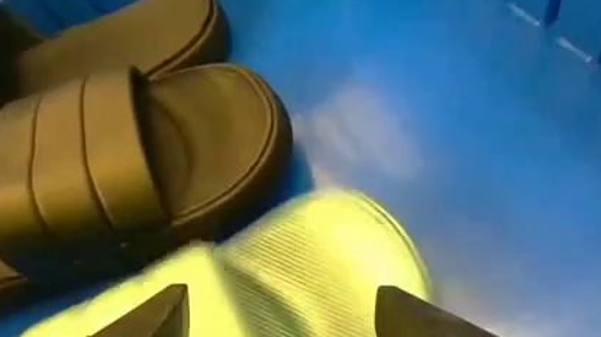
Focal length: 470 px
The gripper needs to line up with the dark slide at 138,162; what side-to-side move does that take?
[1] right: 5.4 cm [2] left: 5.4 cm
Answer: 2
What is the remaining forward travel for the fingers to reach the dark slide at 138,162?
[1] 10.0 cm [2] 3.9 cm [3] 6.3 cm
Answer: 1
Up or down in my own frame, to aim at the dark slide at 138,162?
[1] down [2] up
Answer: 2
